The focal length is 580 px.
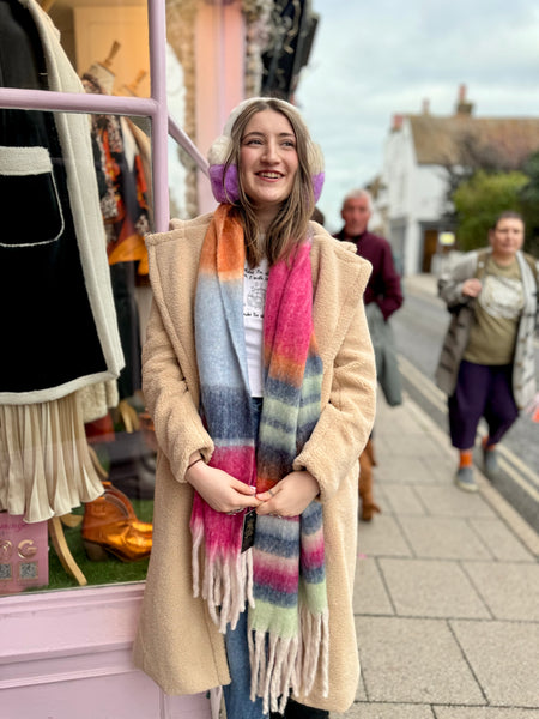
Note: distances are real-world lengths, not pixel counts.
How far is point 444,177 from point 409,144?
189 inches

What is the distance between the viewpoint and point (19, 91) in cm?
157

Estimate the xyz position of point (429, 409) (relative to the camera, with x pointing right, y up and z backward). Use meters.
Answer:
(1.79, -0.56, -6.52)

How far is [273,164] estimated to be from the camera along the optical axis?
140cm

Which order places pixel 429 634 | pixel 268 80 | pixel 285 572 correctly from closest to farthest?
pixel 285 572, pixel 429 634, pixel 268 80

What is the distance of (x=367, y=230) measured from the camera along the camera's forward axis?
12.2ft

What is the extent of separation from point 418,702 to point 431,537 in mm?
1396

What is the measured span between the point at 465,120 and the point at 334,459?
3985 centimetres

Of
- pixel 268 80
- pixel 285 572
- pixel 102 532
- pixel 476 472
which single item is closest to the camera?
pixel 285 572

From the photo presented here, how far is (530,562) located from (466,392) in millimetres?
1195

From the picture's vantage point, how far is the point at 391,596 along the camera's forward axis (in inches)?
114

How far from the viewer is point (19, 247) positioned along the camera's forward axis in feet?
5.99

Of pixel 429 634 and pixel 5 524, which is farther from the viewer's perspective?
pixel 429 634

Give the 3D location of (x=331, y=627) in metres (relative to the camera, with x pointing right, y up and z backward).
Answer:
(0.16, -0.69, -1.51)

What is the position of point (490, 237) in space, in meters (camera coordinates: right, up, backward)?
(1.49, 0.82, -3.93)

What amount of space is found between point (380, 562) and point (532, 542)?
1.01 metres

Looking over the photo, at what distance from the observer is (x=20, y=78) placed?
1704 mm

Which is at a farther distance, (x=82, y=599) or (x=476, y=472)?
(x=476, y=472)

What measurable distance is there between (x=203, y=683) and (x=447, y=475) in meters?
3.36

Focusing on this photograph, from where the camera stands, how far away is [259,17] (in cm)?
461

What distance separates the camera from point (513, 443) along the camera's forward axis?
536 cm

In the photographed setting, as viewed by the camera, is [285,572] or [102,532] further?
[102,532]

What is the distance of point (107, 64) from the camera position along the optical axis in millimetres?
2250
